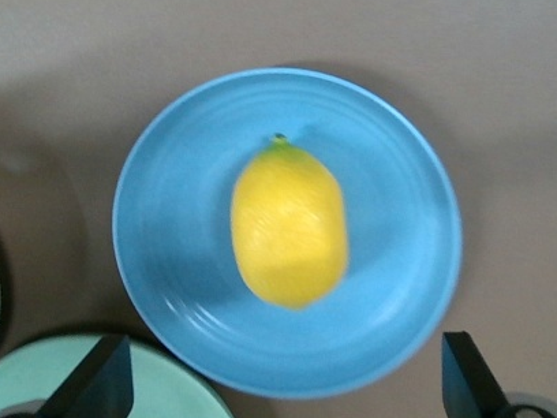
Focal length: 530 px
Which of the blue plate located at [333, 347] or the lemon would throw a shadow covering more area if both stood equally far from a single light?
[A] the blue plate
[B] the lemon
[A]
When carrying the lemon past obstacles, does the arm need less clearance than with the blue plate located at [333, 347]?
[A] no
[B] yes
[B]
